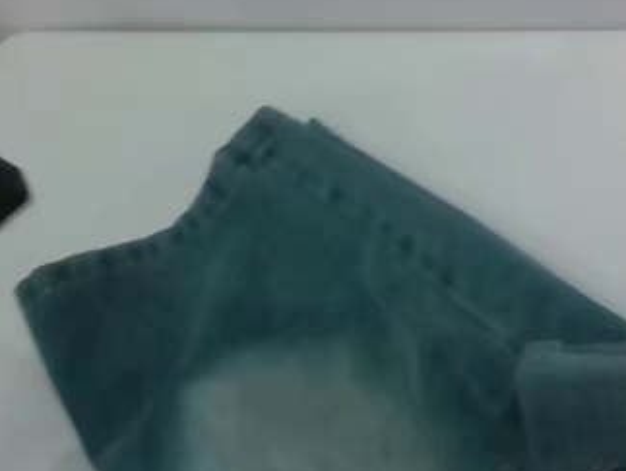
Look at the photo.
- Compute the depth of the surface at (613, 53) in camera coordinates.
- I'd estimate 20.2 inches.
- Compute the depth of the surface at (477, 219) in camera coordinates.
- I'd estimate 19.6 inches.
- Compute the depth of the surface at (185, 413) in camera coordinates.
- I'd estimate 20.5 inches.
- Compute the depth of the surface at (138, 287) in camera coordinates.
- I'd estimate 23.5 inches.
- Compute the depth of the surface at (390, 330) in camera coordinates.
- I'd estimate 19.1 inches.
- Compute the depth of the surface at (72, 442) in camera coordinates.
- I'd estimate 22.0 inches.
